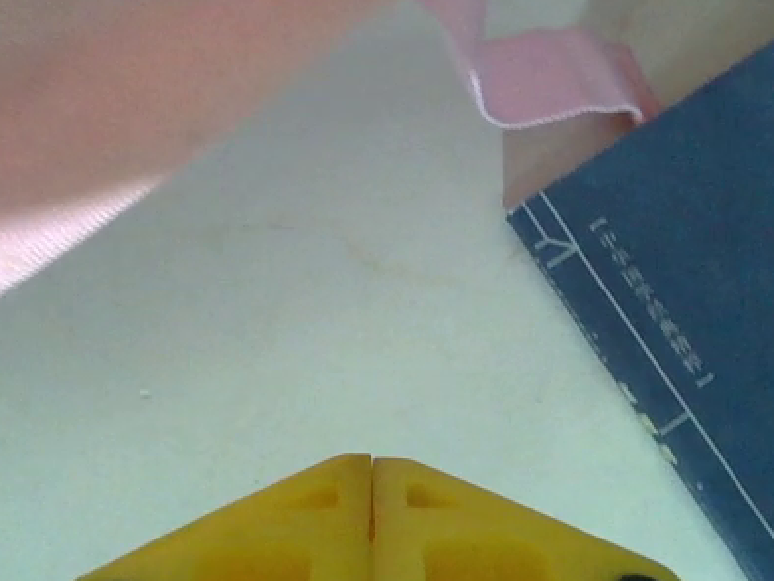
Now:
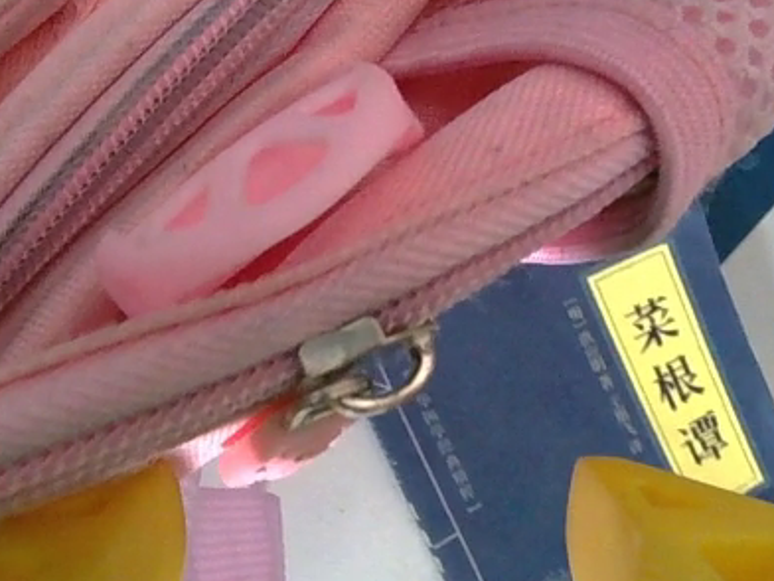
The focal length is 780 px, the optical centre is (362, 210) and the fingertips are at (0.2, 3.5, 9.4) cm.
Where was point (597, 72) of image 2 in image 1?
out of view
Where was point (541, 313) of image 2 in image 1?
[755, 135]
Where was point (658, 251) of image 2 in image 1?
out of view
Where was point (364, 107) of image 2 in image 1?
out of view
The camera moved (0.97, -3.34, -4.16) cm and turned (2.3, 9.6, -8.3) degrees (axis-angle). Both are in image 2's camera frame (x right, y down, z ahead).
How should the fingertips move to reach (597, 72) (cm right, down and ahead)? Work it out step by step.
Match in image 1: out of view, so can't triangulate
Depth ~ 7.6 cm
Right of the camera = (x - centre x) * depth / focal length = (597 - 362) * 7.6 / 780 = 2.3 cm
Down from the camera = (y - centre y) * depth / focal length = (72 - 210) * 7.6 / 780 = -1.3 cm
From the fingertips = (right, down, depth) - fingertips = (2.3, -1.3, 7.6) - (0.2, 3.5, 9.4) = (2.1, -4.8, -1.8) cm
If I closed now, would that point be between the fingertips? no
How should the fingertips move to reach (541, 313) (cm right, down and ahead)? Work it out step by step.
Match in image 1: (755, 135)
Lens distortion: small
Corrected for the turn = (755, 135) rotated by (-2.3, -9.6, 8.3) degrees = (606, 215)
Parallax in y = 215 - 313 = -98 px
Pixels from centre = 215 - 210 = 5 px
Depth = (focal length * move down - pixels from centre * move ahead) / parallax = (780 * (-3.34) - 5 * (-4.16)) / (-98) = (-2605.2 - (-20.8)) / (-98) = -2584.4 / (-98) = 26.4 cm
Right of the camera = (x - centre x) * depth / focal length = (541 - 362) * 26.4 / 780 = 6.1 cm
Down from the camera = (y - centre y) * depth / focal length = (313 - 210) * 26.4 / 780 = 3.5 cm
From the fingertips = (right, down, depth) - fingertips = (6.1, 3.5, 26.4) - (0.2, 3.5, 9.4) = (5.9, 0.0, 17.0) cm
If I closed now, would that point be between the fingertips? no
